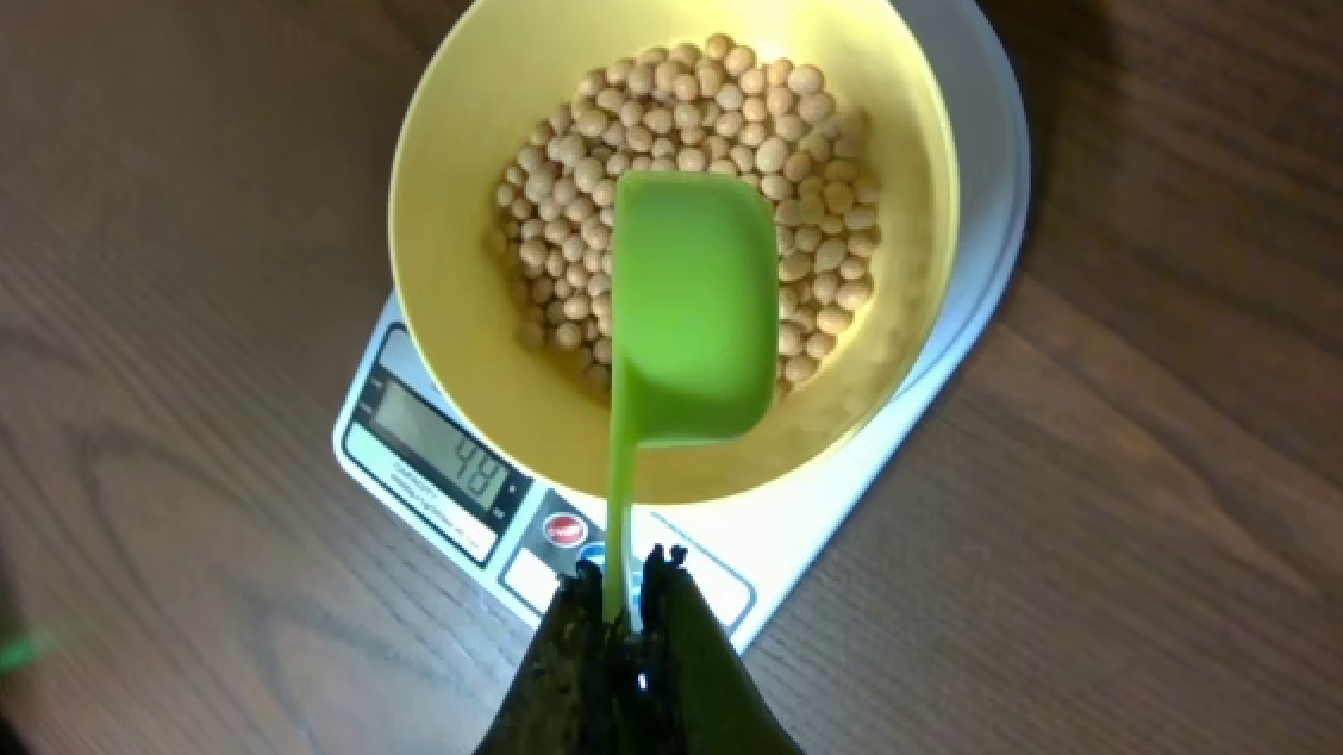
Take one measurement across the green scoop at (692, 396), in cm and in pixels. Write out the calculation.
Actual size: about 2.3 cm
Endpoints: (612, 394), (769, 398)
Apparent size = sqrt((769 - 612)^2 + (398 - 394)^2) = 157 px
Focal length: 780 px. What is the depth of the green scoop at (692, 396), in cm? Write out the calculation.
Depth = focal length * actual size / apparent size = 780 * 2.3 / 157 = 11.4 cm
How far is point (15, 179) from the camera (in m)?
0.338
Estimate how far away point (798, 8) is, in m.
0.158
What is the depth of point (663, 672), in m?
0.070
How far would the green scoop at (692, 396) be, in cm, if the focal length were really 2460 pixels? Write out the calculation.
Depth = focal length * actual size / apparent size = 2460 * 2.3 / 157 = 36.0 cm
